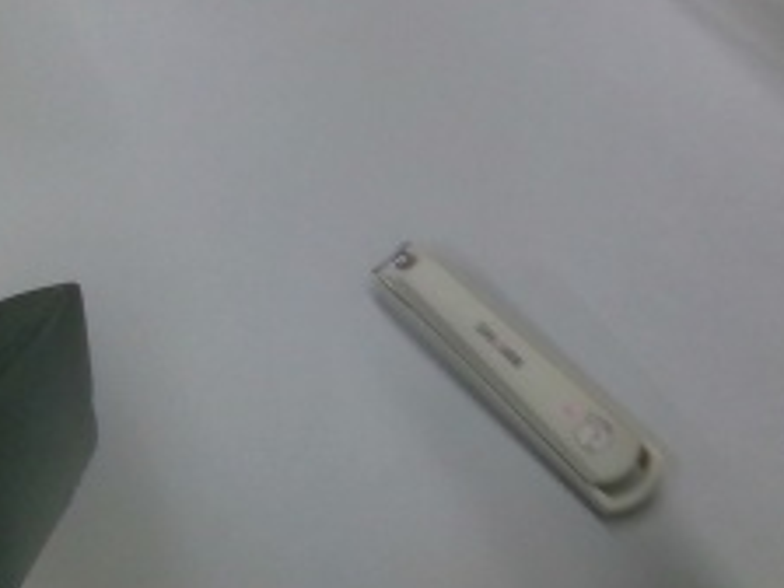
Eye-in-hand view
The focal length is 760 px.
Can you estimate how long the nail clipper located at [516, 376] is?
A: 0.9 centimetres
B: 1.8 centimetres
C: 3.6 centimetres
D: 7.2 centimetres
D
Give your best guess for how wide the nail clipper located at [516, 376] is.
1.9 centimetres
